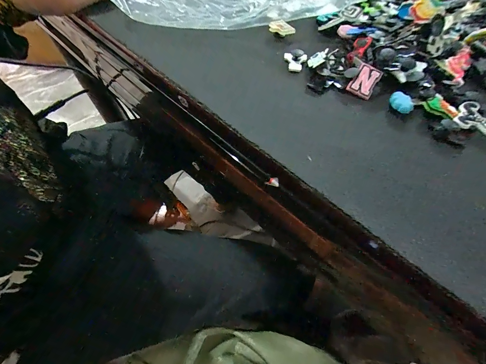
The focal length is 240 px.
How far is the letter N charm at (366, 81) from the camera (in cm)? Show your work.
Edges: (372, 66), (356, 96)
Physical size ≈ 2.8 cm
Size in the image = sqrt((372 - 356)^2 + (96 - 66)^2) = 34 px
Depth = focal length * physical size / size in the image = 240 * 2.8 / 34 = 19.8 cm
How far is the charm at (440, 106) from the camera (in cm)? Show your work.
Edges: (428, 98), (452, 118)
Physical size ≈ 2.4 cm
Size in the image = sqrt((452 - 428)^2 + (118 - 98)^2) = 31 px
Depth = focal length * physical size / size in the image = 240 * 2.4 / 31 = 18.6 cm
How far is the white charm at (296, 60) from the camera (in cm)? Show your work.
Edges: (283, 58), (307, 58)
Physical size ≈ 2.2 cm
Size in the image = 307 - 283 = 24 px
Depth = focal length * physical size / size in the image = 240 * 2.2 / 24 = 22.0 cm
